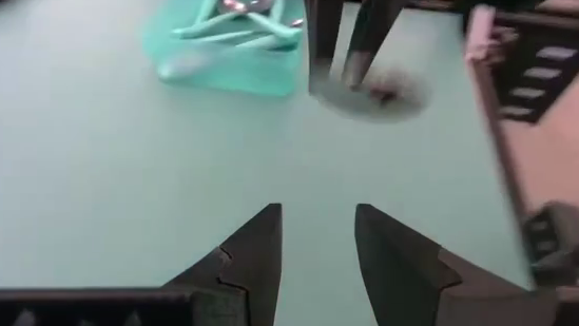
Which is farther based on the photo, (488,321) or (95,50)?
(95,50)

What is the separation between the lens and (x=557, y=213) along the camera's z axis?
0.876 ft

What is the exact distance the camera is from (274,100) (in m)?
0.411

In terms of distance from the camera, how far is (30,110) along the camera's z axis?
0.380 metres

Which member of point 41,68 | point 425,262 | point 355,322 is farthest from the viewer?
point 41,68

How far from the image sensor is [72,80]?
0.416 m

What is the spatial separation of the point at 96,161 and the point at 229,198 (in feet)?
0.469

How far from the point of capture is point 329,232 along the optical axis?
11.98 inches

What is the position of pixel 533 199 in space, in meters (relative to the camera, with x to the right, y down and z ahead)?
(0.245, 0.037, 0.342)

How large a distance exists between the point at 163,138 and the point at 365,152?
0.216 metres

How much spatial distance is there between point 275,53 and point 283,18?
176 millimetres

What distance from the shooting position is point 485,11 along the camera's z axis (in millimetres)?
494

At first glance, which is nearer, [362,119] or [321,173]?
[321,173]

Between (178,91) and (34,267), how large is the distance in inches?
9.19

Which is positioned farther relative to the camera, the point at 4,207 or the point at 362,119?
the point at 362,119

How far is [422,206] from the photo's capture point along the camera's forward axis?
1.071 ft

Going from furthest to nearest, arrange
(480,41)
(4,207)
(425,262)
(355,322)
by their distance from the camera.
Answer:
(480,41) > (4,207) > (355,322) > (425,262)

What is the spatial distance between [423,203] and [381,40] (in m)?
0.226

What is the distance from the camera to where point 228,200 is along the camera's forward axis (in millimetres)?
320

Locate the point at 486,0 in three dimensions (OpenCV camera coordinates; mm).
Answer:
(106, -88, 181)

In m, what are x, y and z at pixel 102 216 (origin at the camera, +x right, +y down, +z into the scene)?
(-0.166, 0.048, 0.301)

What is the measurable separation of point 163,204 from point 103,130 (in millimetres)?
125

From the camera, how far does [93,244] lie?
0.285 metres
